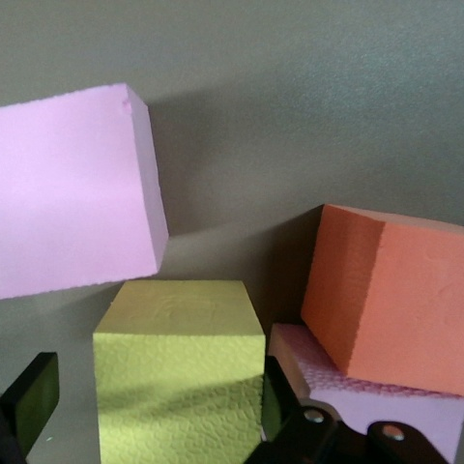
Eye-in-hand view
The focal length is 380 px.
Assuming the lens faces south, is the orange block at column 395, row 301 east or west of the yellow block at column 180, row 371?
west

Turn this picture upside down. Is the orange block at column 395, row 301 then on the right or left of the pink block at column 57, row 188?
left

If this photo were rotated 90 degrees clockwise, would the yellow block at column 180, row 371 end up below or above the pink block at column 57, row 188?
below

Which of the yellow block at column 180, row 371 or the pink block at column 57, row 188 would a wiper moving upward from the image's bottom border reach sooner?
the yellow block

